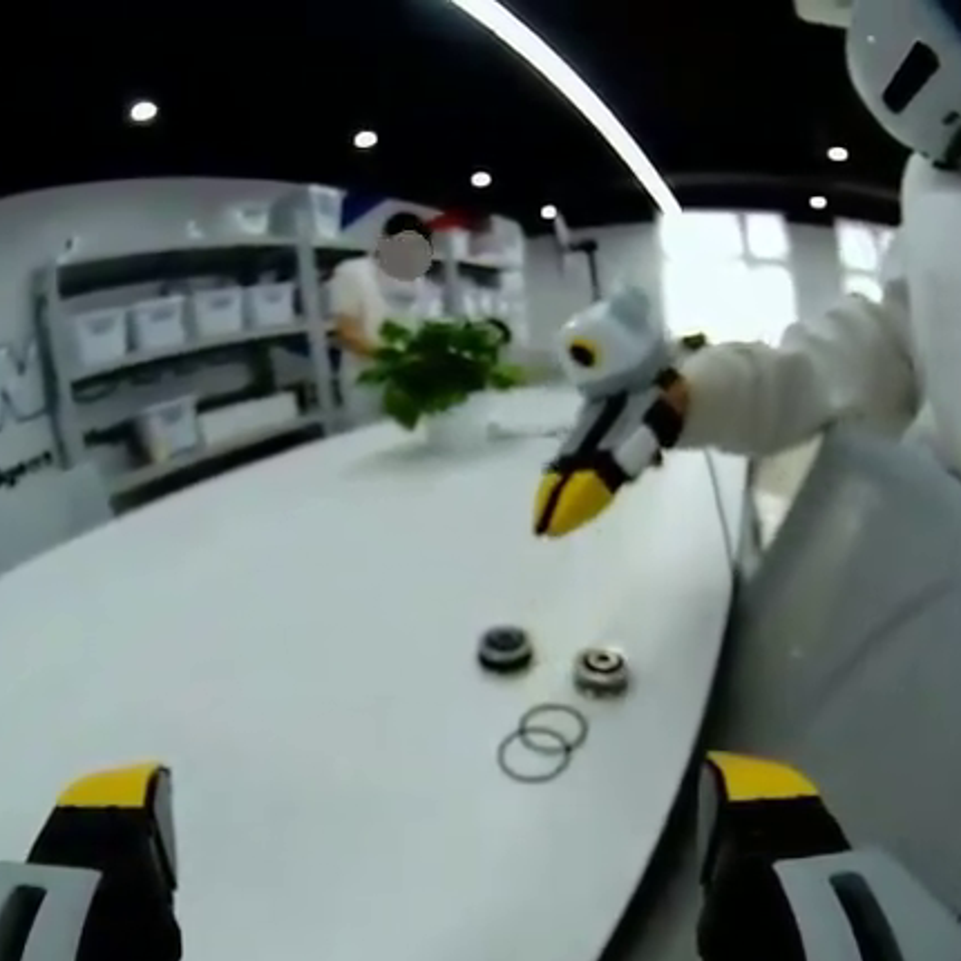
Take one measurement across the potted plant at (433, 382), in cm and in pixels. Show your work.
Real span ≈ 33.9 cm
Endpoints: (358, 382), (521, 382)
Span in pixels = 521 − 358 = 163 px
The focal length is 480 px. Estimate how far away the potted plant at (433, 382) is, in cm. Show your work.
Distance = focal length × real span ÷ span in pixels = 480 × 33.9 ÷ 163 = 99.8 cm
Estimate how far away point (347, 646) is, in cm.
39.6
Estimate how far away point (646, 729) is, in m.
0.262
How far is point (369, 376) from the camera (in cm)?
93.8
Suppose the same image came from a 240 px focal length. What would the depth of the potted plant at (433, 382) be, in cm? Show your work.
Distance = focal length × real span ÷ span in pixels = 240 × 33.9 ÷ 163 = 49.9 cm
